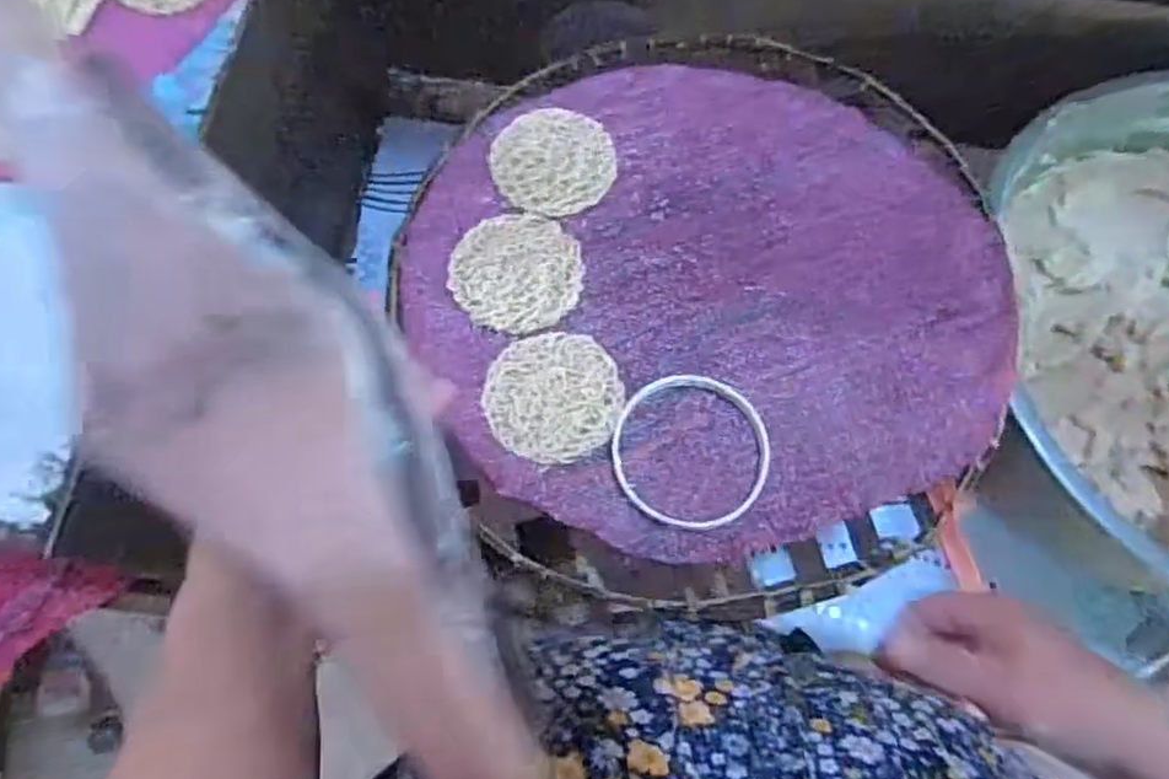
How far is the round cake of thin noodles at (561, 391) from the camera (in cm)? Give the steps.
Edges: (480, 396), (625, 396)
Real size ≈ 8.4 cm
Size in the image = 625 − 480 = 145 px
Focal length ≈ 780 px
Distance from the camera = focal length × real size / size in the image = 780 × 8.4 / 145 = 45.2 cm
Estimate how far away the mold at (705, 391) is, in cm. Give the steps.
Edges: (608, 454), (772, 454)
Real size ≈ 9.3 cm
Size in the image = 772 − 608 = 164 px
Distance from the camera = focal length × real size / size in the image = 780 × 9.3 / 164 = 44.2 cm
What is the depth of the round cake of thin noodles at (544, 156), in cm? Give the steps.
Edges: (487, 162), (617, 162)
Real size ≈ 8.5 cm
Size in the image = 617 − 487 = 130 px
Distance from the camera = focal length × real size / size in the image = 780 × 8.5 / 130 = 51.0 cm
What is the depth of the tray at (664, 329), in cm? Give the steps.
Edges: (387, 309), (1018, 309)
Real size ≈ 39.3 cm
Size in the image = 1018 − 387 = 631 px
Distance from the camera = focal length × real size / size in the image = 780 × 39.3 / 631 = 48.6 cm
